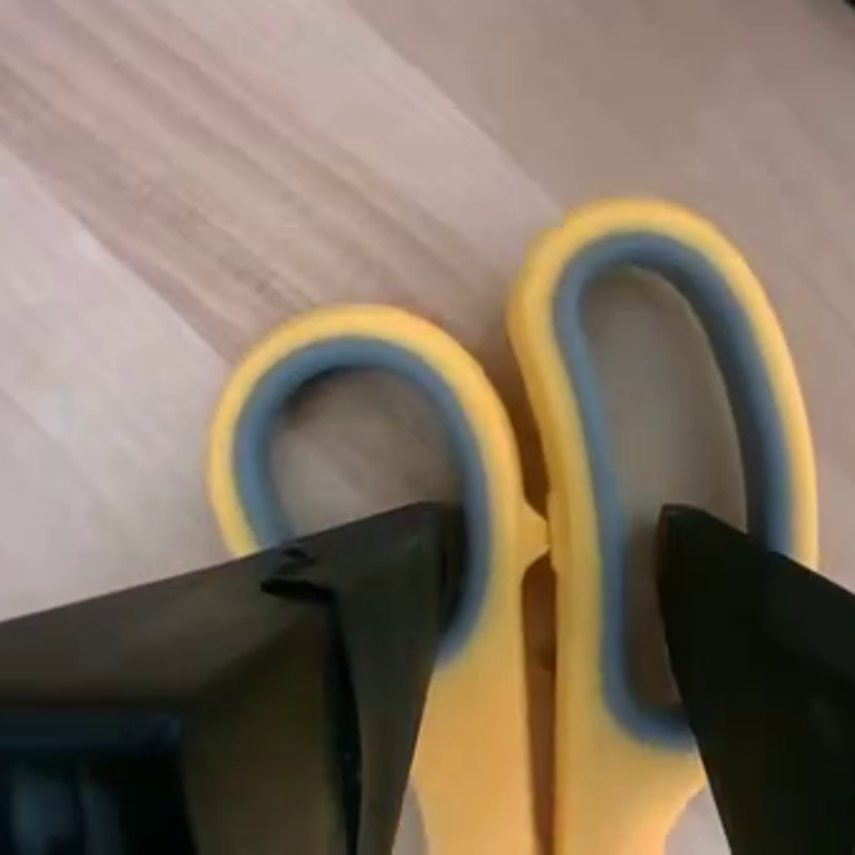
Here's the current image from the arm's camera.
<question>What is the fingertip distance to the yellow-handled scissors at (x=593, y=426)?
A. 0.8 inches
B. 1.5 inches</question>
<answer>A</answer>
